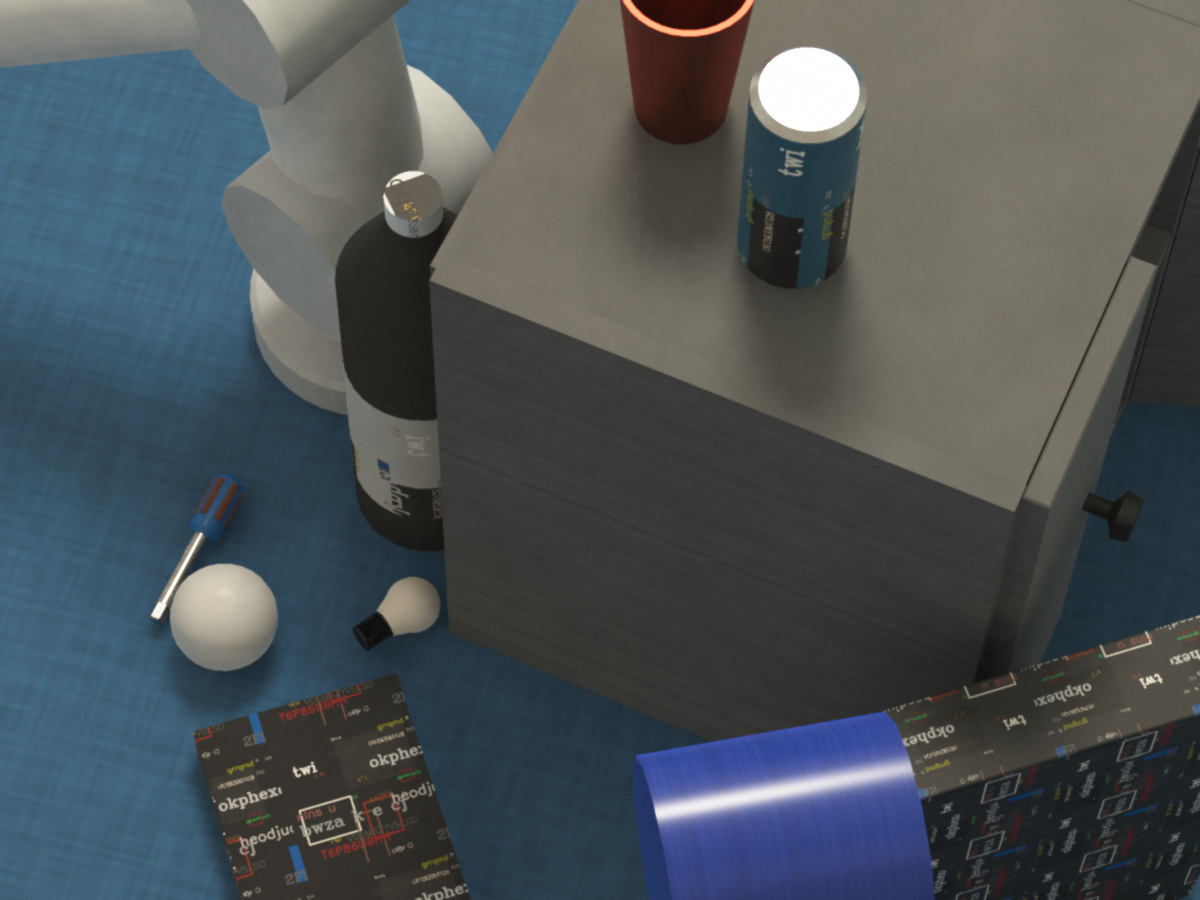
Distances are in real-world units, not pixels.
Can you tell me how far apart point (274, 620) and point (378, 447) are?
11.8cm

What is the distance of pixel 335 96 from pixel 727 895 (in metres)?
0.573

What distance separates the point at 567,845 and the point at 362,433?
0.256 metres

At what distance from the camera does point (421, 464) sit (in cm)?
200.3

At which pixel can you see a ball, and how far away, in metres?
[223,617], 2.009 metres

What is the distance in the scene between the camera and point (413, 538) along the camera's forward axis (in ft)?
6.833

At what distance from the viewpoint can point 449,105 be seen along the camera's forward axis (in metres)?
2.027

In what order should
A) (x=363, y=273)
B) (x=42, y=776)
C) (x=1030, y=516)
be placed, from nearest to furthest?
(x=1030, y=516) < (x=363, y=273) < (x=42, y=776)

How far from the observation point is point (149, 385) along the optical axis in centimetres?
214.6

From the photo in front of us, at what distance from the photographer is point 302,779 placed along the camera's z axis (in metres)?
1.993

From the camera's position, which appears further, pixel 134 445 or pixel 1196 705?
pixel 134 445

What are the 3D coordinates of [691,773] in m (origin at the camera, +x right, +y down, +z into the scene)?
(0.040, 0.141, 1.572)

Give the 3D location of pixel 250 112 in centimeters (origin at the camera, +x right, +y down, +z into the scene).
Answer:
(-21.7, -20.9, 224.1)

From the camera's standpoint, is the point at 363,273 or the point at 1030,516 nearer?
the point at 1030,516

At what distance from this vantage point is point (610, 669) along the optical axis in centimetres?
201.7

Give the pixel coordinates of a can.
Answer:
(800, 166)

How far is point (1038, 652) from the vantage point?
2013 millimetres

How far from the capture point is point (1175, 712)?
175.8cm

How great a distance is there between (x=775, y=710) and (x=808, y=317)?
1.042 feet
